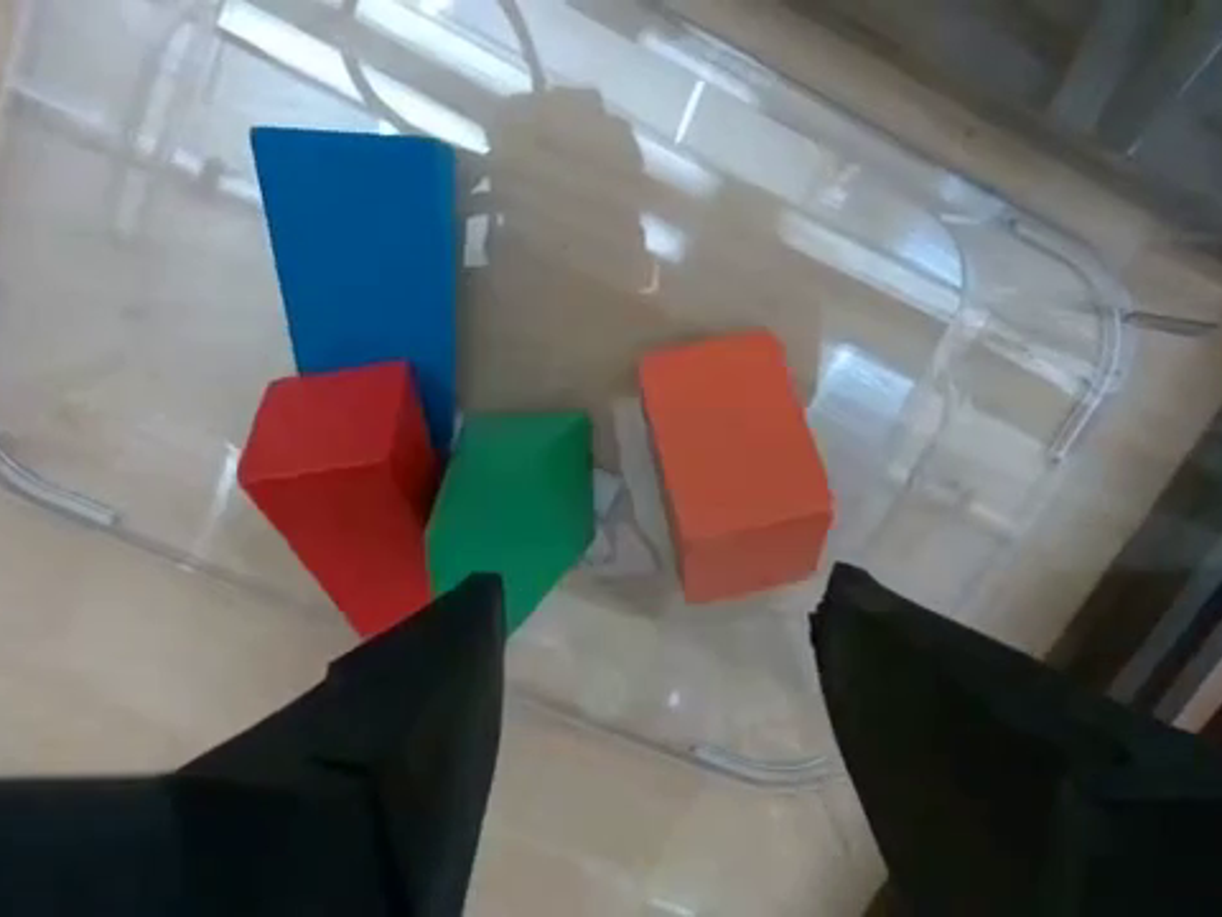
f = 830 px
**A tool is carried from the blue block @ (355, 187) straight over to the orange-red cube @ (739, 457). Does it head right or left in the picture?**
right

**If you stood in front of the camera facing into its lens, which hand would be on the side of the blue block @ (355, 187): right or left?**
right

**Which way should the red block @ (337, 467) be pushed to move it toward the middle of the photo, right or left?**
right

